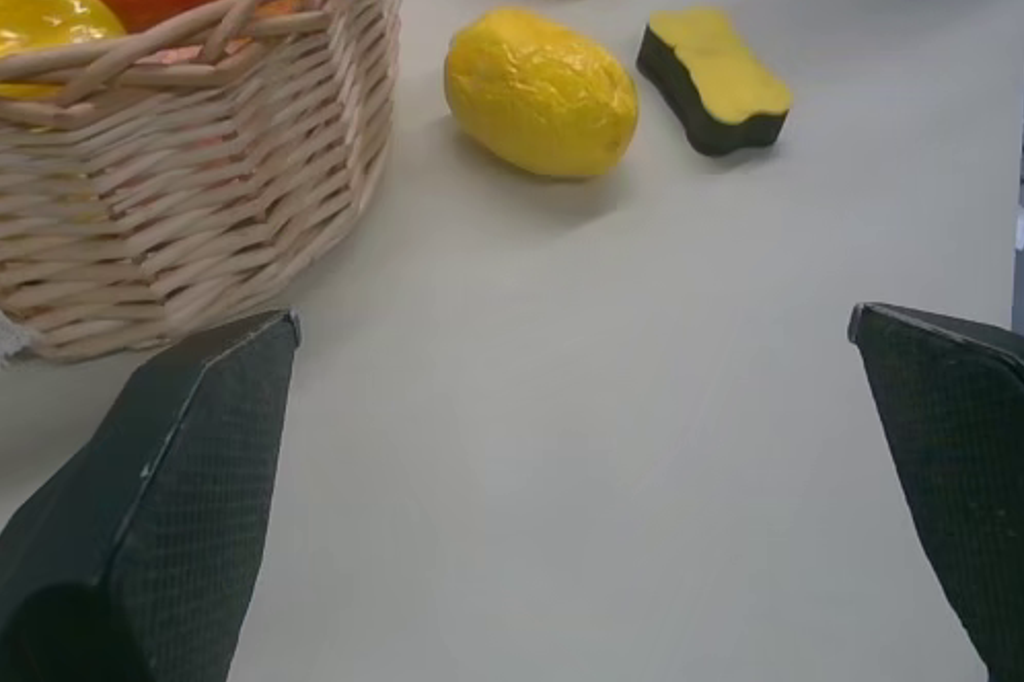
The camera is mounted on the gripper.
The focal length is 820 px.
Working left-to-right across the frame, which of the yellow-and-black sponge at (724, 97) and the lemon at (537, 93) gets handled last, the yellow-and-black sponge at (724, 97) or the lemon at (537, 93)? the yellow-and-black sponge
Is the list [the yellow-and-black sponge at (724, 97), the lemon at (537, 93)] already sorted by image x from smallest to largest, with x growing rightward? no
